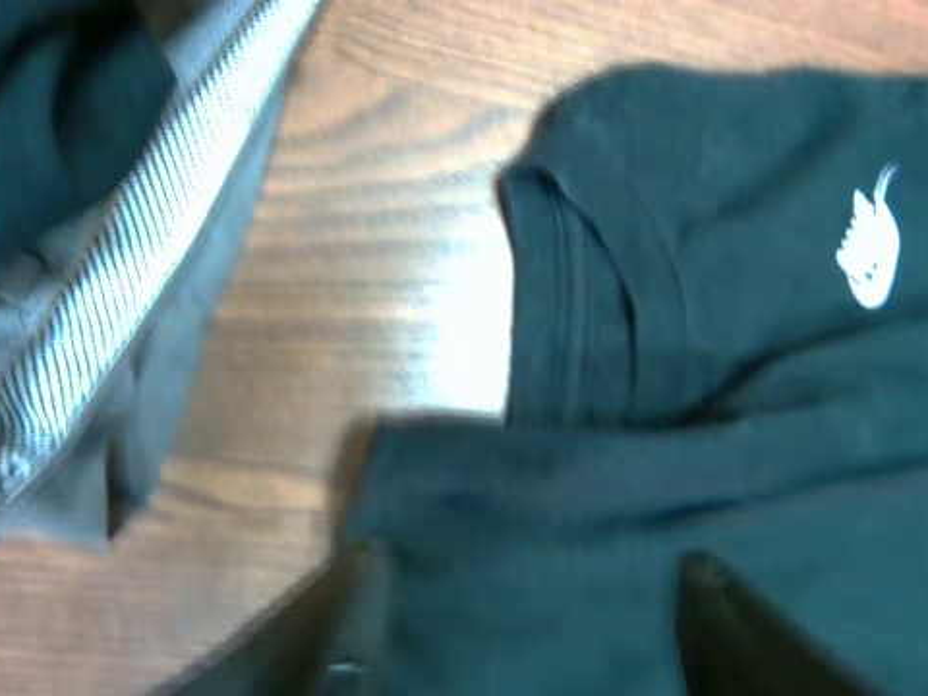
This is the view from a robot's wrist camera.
- wrist-cam gripper alignment to the dark fabric at (43, 80): left 7.5cm, up 6.7cm
- remaining end effector advance to the dark fabric at (43, 80): 3.3cm
